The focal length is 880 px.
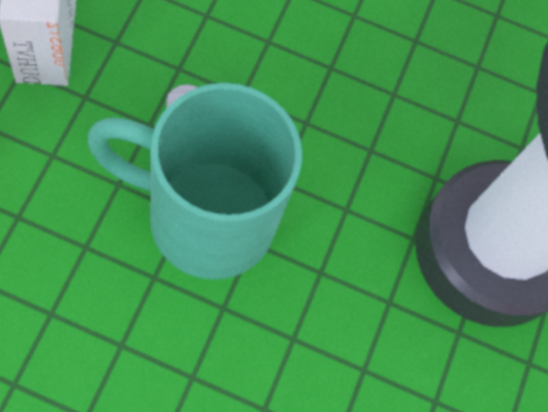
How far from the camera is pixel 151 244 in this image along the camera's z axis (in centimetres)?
48.9

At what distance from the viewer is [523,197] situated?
411 millimetres

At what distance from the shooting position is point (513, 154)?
541 mm

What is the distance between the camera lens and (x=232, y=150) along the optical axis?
489mm

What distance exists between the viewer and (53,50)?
0.482 meters

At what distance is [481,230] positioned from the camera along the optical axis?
1.508 feet

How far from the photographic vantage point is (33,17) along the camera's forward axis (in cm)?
45.5

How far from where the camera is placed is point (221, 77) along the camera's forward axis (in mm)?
534

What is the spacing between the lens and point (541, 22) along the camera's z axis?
0.580 m
